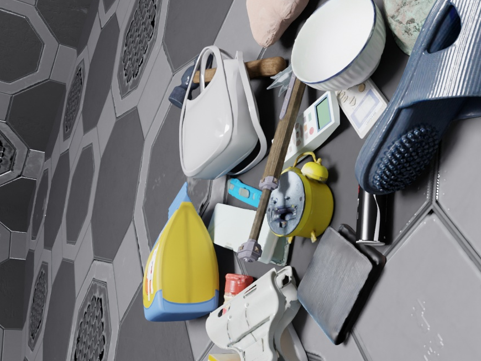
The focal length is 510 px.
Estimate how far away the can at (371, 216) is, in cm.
54.9
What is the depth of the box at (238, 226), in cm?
76.0
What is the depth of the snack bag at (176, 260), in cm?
84.5
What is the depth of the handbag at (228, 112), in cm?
83.0
